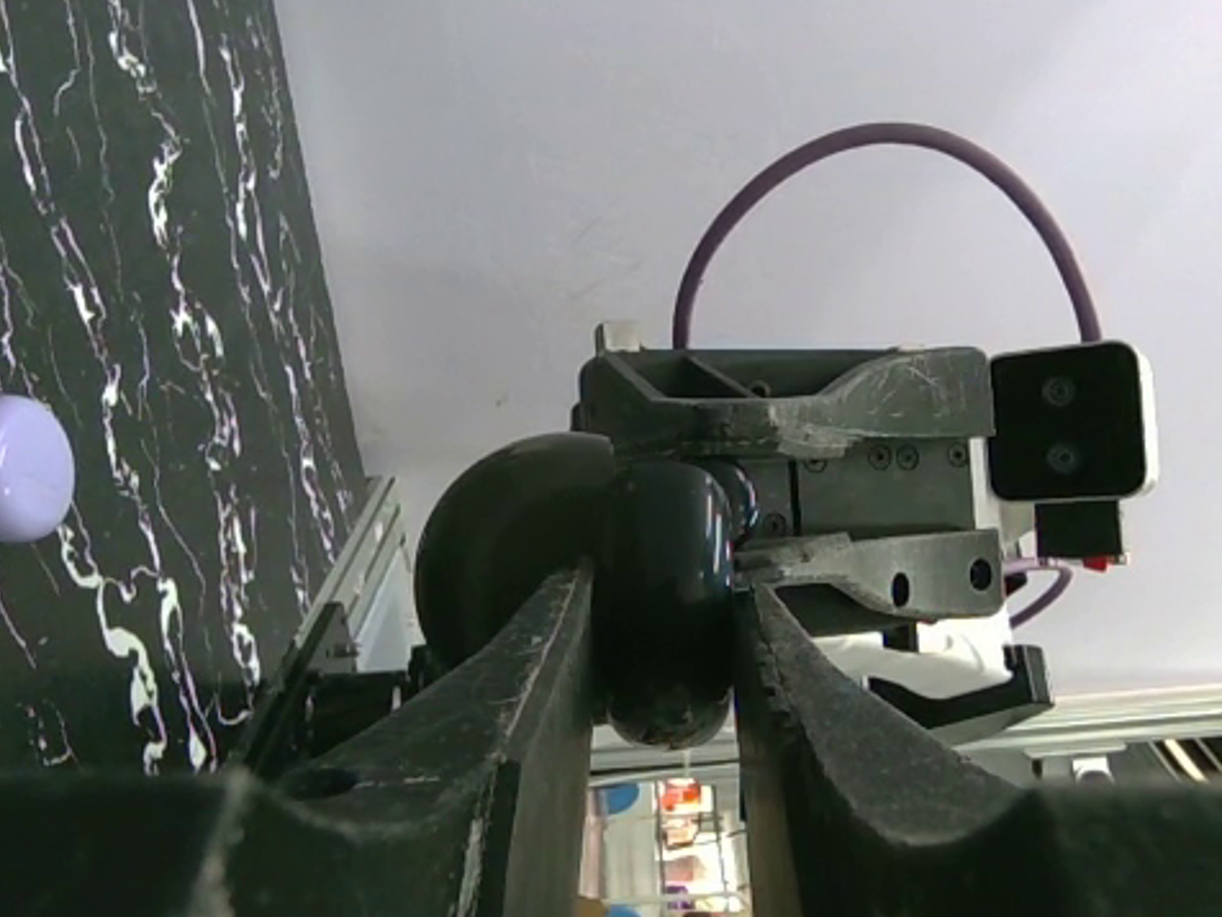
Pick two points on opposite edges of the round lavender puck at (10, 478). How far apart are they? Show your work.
Real span ~ 4.9 cm
Edge pixels: (10, 394), (10, 543)
Span in the image = 543 - 394 = 149 px
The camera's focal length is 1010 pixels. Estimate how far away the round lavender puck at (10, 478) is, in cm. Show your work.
Depth = focal length * real span / span in the image = 1010 * 4.9 / 149 = 33.2 cm
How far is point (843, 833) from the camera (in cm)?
6.5
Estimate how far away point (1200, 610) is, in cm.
93.7
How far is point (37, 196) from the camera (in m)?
0.38
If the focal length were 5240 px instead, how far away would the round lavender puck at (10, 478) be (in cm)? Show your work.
Depth = focal length * real span / span in the image = 5240 * 4.9 / 149 = 172.3 cm
